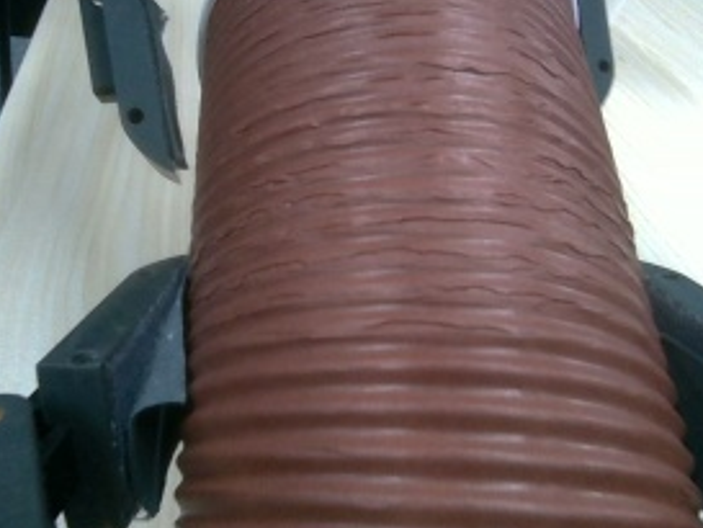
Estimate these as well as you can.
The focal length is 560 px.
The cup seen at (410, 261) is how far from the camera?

6.0 cm

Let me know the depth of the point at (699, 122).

35.4 cm

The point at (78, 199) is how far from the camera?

22.3 cm

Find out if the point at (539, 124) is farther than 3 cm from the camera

Yes

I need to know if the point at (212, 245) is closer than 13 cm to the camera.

Yes

